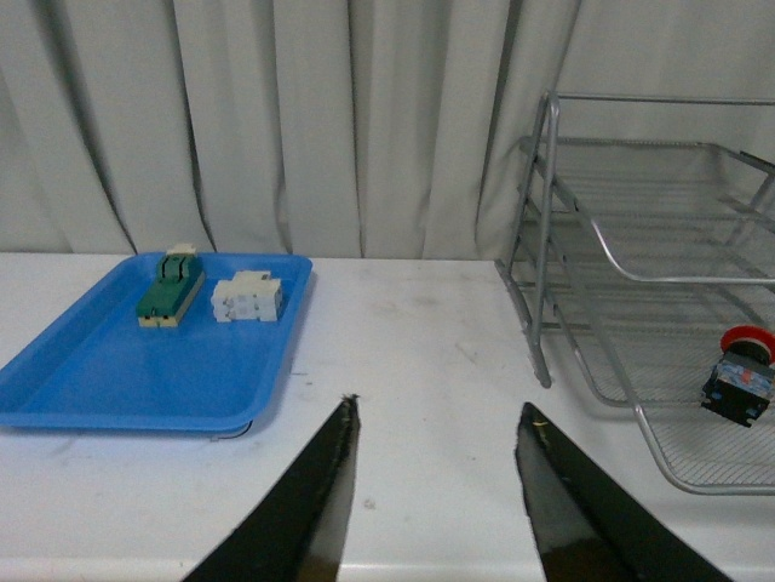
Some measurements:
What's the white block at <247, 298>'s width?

81 millimeters

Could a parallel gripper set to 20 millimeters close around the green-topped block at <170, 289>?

No

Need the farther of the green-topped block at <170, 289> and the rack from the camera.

The green-topped block

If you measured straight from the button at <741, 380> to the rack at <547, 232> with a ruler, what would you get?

216 millimeters

